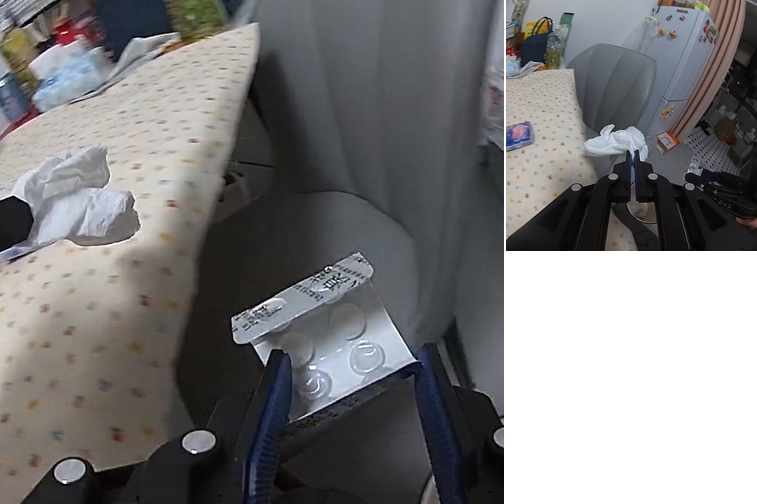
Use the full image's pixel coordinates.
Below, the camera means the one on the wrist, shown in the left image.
Query: Can you tell me whether the peeled foil backing @ (331, 327) or the surface at (459, 140) is closer to the camera?
A. the surface at (459, 140)
B. the peeled foil backing @ (331, 327)
Result: B
Query: What distance separates the surface at (364, 365) from the grey padded chair @ (386, 76)?
A. 493 mm
B. 881 mm
Result: A
Query: I need the actual distance from the peeled foil backing @ (331, 327) to the surface at (453, 257), not the on-screen one.
A. 357 mm
B. 212 mm
C. 601 mm
D. 126 mm
Result: A
Query: Which is at a greater distance from the camera, the surface at (453, 257) or the grey padded chair @ (386, 76)?
A. the surface at (453, 257)
B. the grey padded chair @ (386, 76)
Result: B
Query: For this image, is the camera closer to the surface at (252, 189) or not, when compared with the surface at (177, 136)?
A. Yes
B. No
Result: B
